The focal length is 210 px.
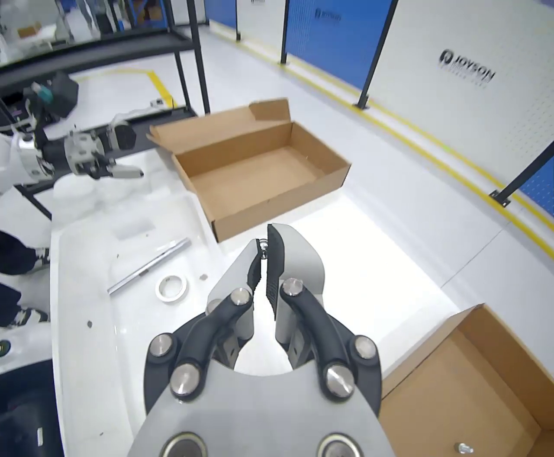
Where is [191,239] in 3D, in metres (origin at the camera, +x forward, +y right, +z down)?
(0.384, -0.145, 0.028)

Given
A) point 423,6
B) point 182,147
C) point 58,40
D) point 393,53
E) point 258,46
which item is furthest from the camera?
point 58,40

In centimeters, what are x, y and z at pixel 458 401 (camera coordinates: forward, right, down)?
(25.1, 25.0, 23.5)

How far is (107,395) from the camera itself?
234 millimetres

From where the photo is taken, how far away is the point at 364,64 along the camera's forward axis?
147.2cm

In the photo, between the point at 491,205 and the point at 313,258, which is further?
the point at 491,205

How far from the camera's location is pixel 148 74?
2.11 meters

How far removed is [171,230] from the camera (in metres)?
0.38

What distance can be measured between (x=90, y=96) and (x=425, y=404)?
9.077ft

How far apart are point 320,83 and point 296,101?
29.3 centimetres

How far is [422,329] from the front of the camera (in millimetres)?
304

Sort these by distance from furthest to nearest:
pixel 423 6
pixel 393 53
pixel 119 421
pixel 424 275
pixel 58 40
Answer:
pixel 58 40 > pixel 393 53 > pixel 423 6 > pixel 424 275 > pixel 119 421

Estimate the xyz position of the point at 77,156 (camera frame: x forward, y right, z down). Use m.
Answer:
(0.338, -0.325, -0.114)

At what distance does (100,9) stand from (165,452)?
177.27 inches

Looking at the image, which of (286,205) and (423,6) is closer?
(286,205)

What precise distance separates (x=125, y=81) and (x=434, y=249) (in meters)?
2.92

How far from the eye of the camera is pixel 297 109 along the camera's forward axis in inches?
66.02

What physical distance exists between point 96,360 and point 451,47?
187.2 cm

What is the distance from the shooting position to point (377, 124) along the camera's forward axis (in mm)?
1553

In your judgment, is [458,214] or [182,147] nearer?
[182,147]

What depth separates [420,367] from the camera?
0.28 meters

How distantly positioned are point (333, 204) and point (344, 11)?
184.1 cm

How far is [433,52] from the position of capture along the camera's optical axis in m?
1.13
